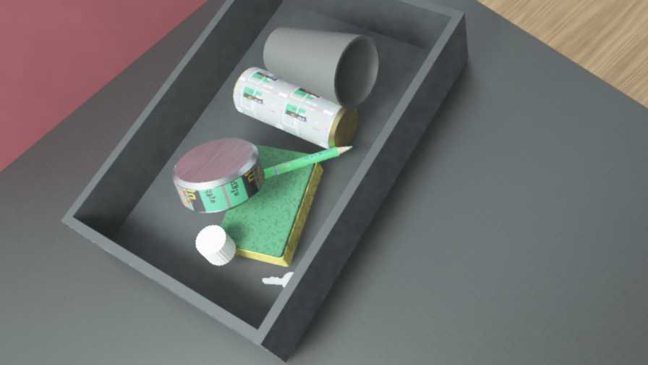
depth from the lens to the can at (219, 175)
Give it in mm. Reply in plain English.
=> The depth of the can at (219, 175) is 605mm.
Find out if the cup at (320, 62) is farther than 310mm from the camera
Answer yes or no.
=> yes
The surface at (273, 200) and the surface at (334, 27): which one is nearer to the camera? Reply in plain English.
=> In the depth comparison of the surface at (273, 200) and the surface at (334, 27), the closer one is the surface at (273, 200).
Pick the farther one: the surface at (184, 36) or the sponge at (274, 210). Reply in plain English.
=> Of the surface at (184, 36) and the sponge at (274, 210), the one with the larger depth is the surface at (184, 36).
